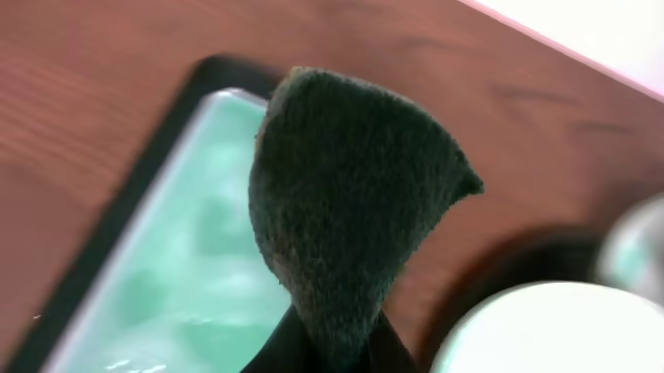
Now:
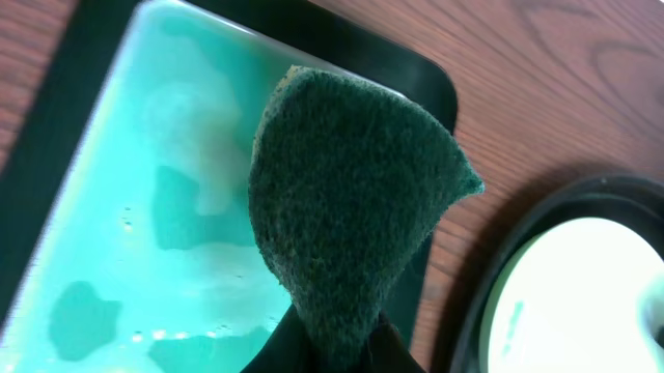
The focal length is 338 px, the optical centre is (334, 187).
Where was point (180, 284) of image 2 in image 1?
[210, 282]
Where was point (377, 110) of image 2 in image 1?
on the gripper
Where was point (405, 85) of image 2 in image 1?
hidden
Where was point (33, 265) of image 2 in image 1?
[121, 254]
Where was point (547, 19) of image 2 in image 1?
[525, 104]
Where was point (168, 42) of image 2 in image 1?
[227, 118]
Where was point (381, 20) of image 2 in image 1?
hidden
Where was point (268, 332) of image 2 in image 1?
[269, 330]
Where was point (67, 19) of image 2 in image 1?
[170, 102]
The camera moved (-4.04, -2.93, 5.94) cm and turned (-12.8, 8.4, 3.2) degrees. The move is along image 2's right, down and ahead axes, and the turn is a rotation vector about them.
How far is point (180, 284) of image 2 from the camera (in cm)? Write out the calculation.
Match in image 1: (210, 282)
Lens distortion: small
Corrected for the turn = (210, 282) rotated by (12.8, -8.4, -3.2) degrees = (160, 216)
Shift in y = 216 - 284 = -68 px
Pixels from centre = 216 - 187 = 29 px
Depth = (focal length · move down - pixels from centre · move ahead) / shift = (338 · (-2.93) - 29 · 5.94) / (-68) = (-990.34 - 172.26) / (-68) = -1162.6 / (-68) = 17.1 cm
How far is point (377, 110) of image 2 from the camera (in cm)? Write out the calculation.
Match in image 1: it moves with the camera, so can't triangulate
Depth ≈ 7.4 cm
